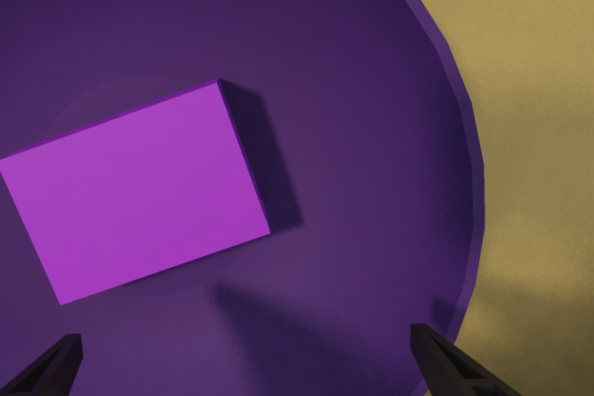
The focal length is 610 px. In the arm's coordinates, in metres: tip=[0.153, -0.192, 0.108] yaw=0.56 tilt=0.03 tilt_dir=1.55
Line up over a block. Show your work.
Block: pixel (136, 192)
Where the gripper would land: (240, 246)
Offset right in the picture ≈ -0.028 m
Offset up in the picture ≈ 0.026 m
Picture right, in the arm's axes = (cos(yaw), sin(yaw)) = (cos(0.56), sin(0.56)) = (0.847, 0.531)
Picture up, in the arm's axes = (-sin(yaw), cos(yaw)) = (-0.531, 0.847)
Move = offset right × picture right + offset up × picture up = -0.028 × (0.847, 0.531) + 0.026 × (-0.531, 0.847) = (-0.038, 0.007) m
Target = tip + move = (0.153, -0.192) + (-0.038, 0.007) = (0.115, -0.185) m
Distance to move = √((-0.038)² + 0.007²) = 0.039 m
Lined up to begin with (within 0.02 m)? 0.039 ≥ 0.02, so no
